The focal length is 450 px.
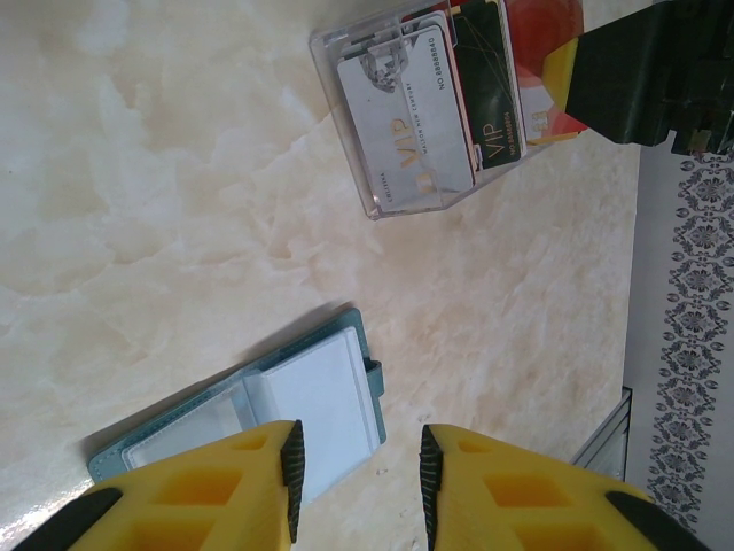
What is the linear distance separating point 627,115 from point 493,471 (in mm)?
209

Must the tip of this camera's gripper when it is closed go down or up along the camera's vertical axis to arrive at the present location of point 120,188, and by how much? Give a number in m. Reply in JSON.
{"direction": "up", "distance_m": 0.072}

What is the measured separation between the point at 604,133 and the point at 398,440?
0.241 metres

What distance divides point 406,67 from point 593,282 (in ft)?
1.371

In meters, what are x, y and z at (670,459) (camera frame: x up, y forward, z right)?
(-0.279, 0.691, 0.482)

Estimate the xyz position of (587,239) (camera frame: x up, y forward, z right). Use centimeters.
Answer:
(4.5, 50.4, 25.6)

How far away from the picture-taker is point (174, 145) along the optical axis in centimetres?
19.7

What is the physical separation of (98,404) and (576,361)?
51.2cm

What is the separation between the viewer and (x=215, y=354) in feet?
0.742

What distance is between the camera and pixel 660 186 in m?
0.592

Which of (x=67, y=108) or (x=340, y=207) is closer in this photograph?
(x=67, y=108)

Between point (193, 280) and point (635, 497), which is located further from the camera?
point (193, 280)

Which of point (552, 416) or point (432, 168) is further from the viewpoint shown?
point (552, 416)

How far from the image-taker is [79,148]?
17.4 cm

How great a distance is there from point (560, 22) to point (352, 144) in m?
0.137

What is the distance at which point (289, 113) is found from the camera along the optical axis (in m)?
0.232

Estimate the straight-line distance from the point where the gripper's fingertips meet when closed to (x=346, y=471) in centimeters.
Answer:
20.8

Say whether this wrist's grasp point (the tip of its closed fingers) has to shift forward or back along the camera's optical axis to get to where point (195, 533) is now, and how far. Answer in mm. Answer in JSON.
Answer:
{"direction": "back", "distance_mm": 36}

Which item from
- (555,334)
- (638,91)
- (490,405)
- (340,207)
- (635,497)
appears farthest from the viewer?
(555,334)

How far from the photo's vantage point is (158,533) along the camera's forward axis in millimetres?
58

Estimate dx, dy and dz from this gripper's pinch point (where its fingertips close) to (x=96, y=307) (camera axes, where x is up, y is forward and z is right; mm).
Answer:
(23, 93, -110)

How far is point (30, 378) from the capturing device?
175mm

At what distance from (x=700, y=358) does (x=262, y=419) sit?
649 mm

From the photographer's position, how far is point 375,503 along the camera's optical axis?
0.330 m

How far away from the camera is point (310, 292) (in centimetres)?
25.9

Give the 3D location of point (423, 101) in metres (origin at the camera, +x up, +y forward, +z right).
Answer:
(0.092, 0.233, 0.033)

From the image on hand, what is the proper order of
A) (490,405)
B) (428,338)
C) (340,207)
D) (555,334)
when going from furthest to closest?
1. (555,334)
2. (490,405)
3. (428,338)
4. (340,207)
